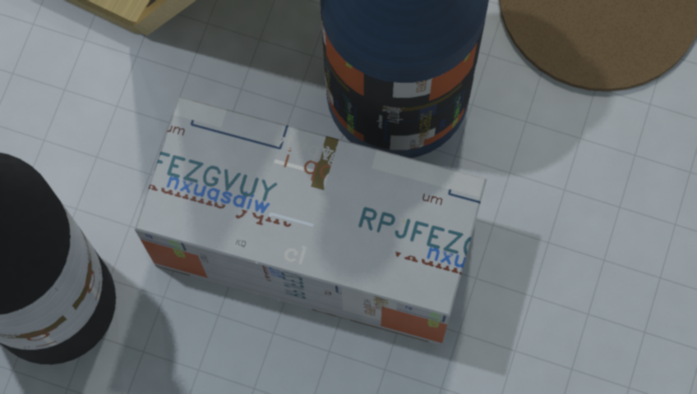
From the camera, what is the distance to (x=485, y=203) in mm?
721

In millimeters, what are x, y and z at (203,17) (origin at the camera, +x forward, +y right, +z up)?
(748, -71, 88)

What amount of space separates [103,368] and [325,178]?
0.470 ft

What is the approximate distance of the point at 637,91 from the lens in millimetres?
736

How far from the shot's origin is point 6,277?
1.840ft

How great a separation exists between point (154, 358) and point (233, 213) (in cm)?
9.6

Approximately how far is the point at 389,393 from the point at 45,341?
0.516ft

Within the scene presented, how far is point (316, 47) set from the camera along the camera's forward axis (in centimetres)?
74.4

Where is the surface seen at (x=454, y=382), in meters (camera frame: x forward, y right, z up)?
(0.698, 0.048, -0.085)

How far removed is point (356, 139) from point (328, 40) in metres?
0.095

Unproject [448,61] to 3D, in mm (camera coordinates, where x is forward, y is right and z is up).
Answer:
(615, 40, 55)

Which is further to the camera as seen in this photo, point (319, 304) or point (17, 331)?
point (319, 304)

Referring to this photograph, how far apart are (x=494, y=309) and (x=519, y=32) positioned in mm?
138

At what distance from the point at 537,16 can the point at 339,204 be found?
16.2cm

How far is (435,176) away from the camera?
652mm

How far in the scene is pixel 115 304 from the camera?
709 millimetres

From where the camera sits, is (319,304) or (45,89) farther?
(45,89)

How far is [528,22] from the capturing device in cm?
74.2

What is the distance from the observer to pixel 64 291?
61.2 centimetres

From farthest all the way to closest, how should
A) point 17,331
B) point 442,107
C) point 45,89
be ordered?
point 45,89
point 442,107
point 17,331

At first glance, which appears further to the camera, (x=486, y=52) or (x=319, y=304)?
(x=486, y=52)

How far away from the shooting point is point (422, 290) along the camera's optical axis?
63.9cm

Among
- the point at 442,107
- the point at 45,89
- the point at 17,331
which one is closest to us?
the point at 17,331
